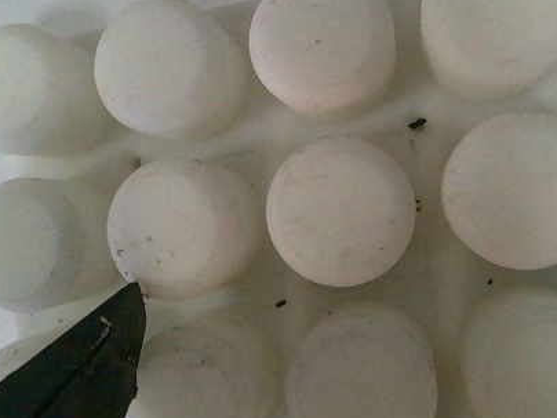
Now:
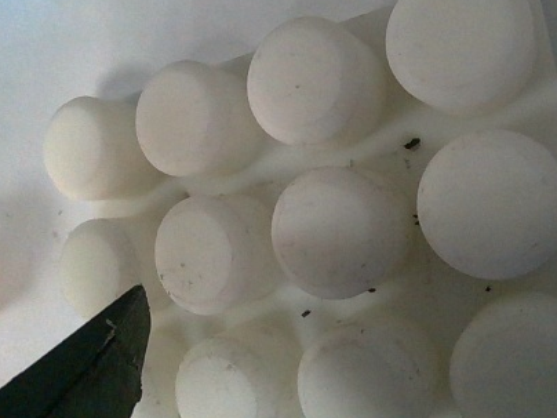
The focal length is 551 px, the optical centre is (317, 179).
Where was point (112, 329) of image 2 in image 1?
on the gripper
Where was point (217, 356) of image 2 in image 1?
moved
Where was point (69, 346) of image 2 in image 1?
on the gripper
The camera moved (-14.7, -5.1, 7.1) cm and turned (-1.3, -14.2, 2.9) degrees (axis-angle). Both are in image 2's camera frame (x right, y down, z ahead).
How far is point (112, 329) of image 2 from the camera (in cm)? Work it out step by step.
In image 1: it moves with the camera, so can't triangulate
Depth by eye ≈ 8.5 cm
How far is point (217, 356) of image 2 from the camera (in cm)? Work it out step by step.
In image 1: it moved, so can't triangulate
Depth by eye ≈ 11.7 cm
